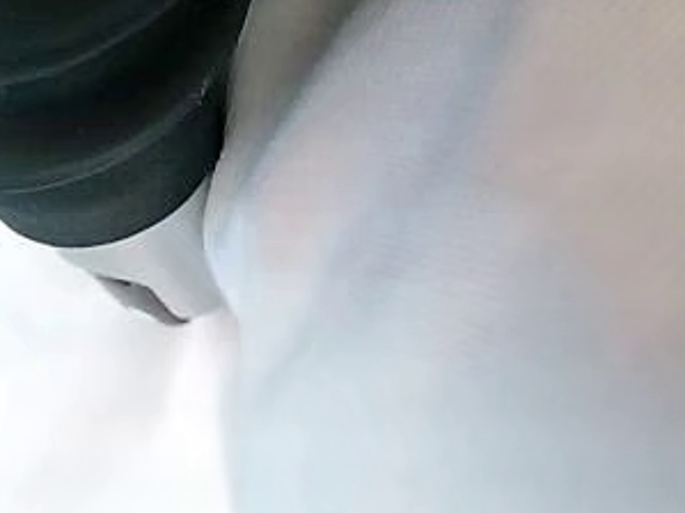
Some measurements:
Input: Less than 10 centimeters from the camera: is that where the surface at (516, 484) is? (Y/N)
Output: Y
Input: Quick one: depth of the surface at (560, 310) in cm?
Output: Somewhere near 7.2 centimeters.
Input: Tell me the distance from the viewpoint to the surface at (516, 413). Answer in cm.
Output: I'd estimate 7.4 centimeters.
